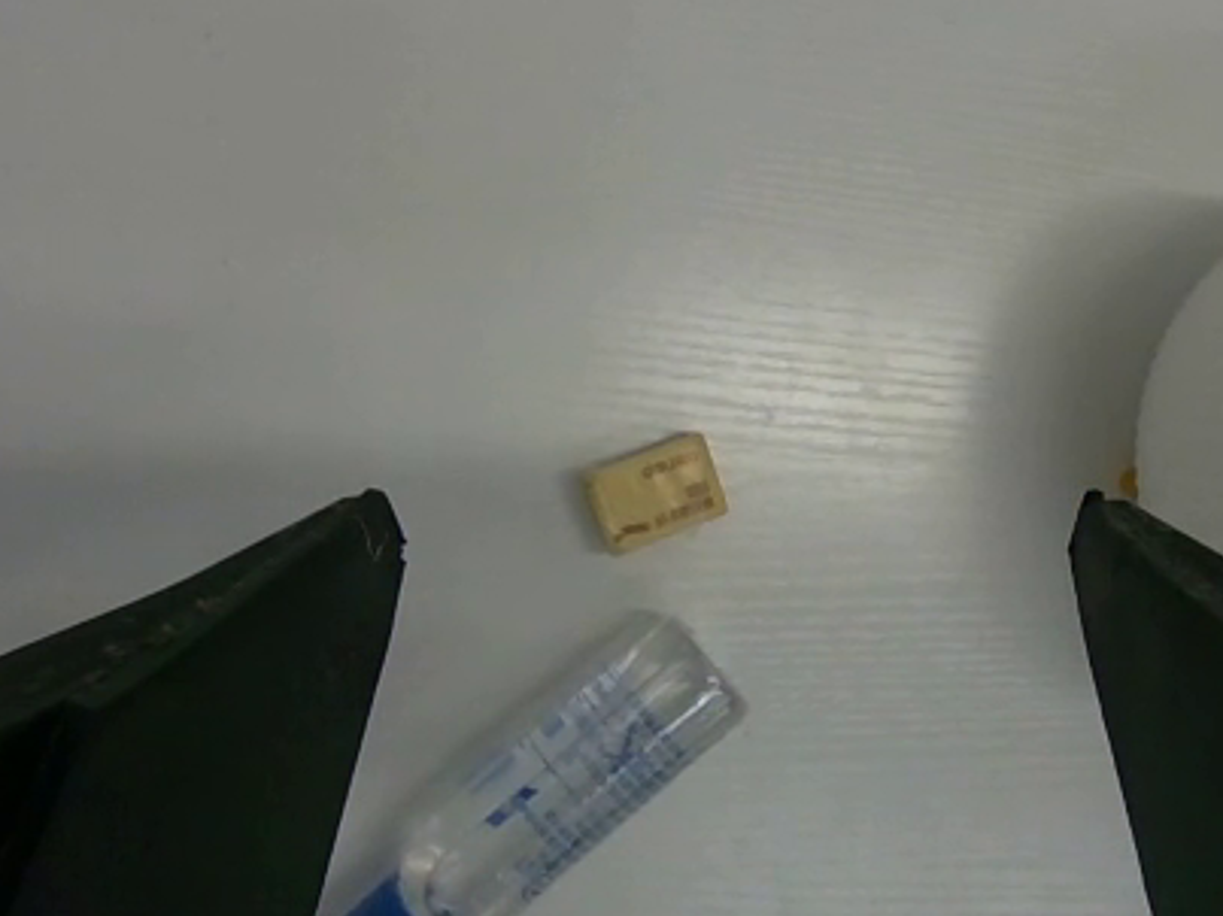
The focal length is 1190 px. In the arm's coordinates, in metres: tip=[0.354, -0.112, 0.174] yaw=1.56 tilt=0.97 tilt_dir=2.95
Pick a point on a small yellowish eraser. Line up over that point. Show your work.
Small yellowish eraser: pixel (647, 495)
Spot straight below the gripper: (600, 499)
Gap right in the image ≈ 0.012 m
Gap up in the image ≈ 0.001 m
Image right, in the arm's axes = (cos(yaw), sin(yaw)) = (cos(1.56), sin(1.56)) = (0.011, 1.000)
Image up, in the arm's axes = (-sin(yaw), cos(yaw)) = (-1.000, 0.011)
Move = gap right × image right + gap up × image up = 0.012 × (0.011, 1.000) + 0.001 × (-1.000, 0.011) = (-0.001, 0.012) m
Goal = tip + move = (0.354, -0.112) + (-0.001, 0.012) = (0.353, -0.100) m
Length of the move = √((-0.001)² + 0.012²) = 0.012 m
Already lined up (within 0.02 m)? 0.012 < 0.02, so yes
